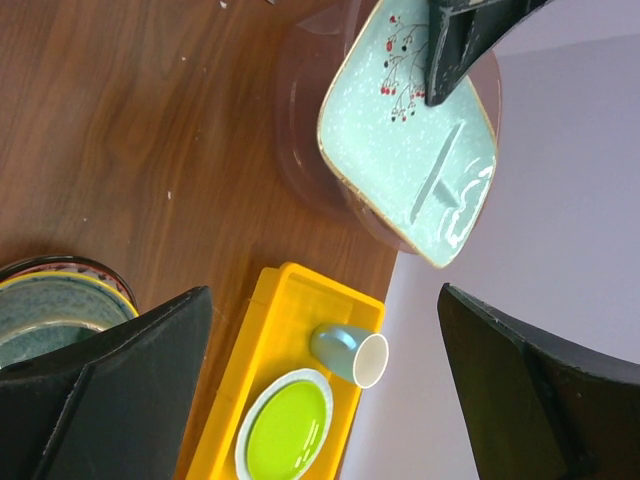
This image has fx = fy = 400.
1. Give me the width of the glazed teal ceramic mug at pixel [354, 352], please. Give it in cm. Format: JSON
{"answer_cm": 7.5}
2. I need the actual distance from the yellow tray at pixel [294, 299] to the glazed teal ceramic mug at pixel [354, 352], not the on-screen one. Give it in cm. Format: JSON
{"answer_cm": 11.8}
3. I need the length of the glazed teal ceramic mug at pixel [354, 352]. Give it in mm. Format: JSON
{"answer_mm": 123}
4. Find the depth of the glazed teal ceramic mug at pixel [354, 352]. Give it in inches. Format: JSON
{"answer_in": 21.7}
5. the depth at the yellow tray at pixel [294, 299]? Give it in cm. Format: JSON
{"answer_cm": 59.2}
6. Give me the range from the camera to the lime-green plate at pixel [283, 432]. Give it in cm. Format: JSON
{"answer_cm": 56.2}
